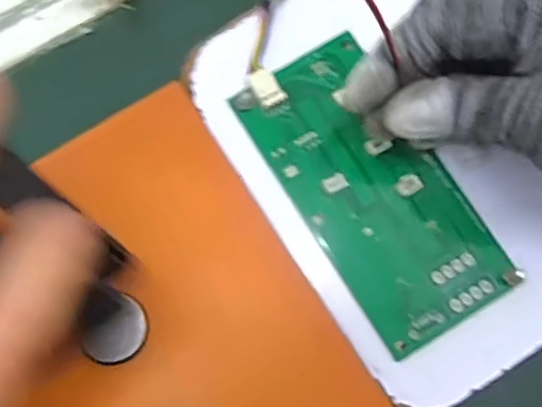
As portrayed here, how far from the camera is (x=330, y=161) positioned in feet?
0.962

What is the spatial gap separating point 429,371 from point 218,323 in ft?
0.295

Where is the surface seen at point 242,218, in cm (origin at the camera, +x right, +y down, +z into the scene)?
(-1.2, 0.6, 28.3)

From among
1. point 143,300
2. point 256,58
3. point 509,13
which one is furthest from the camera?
point 256,58

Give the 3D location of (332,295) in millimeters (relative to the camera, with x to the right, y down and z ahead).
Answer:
(26, 39, 281)

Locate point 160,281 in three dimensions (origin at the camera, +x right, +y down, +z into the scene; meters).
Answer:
(-0.046, 0.033, 0.271)

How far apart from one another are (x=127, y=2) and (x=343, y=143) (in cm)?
13.1

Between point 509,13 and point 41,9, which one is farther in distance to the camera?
point 41,9

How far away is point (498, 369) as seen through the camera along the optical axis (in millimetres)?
280

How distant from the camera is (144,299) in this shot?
0.880 ft

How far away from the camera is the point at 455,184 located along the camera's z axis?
0.971 feet

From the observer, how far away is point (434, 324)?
0.919 ft

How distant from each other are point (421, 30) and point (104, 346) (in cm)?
17.0

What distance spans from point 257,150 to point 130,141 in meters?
0.056

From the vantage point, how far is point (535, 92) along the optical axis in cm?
23.2

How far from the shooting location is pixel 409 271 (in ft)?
0.935

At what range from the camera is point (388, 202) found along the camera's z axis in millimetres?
290

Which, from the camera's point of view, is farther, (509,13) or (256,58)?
(256,58)

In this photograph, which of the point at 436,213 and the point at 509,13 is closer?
the point at 509,13

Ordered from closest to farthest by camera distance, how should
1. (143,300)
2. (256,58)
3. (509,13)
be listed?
(509,13), (143,300), (256,58)

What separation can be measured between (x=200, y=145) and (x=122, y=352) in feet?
0.311

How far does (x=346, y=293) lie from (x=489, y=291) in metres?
0.060

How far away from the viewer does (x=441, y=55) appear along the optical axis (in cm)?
24.2
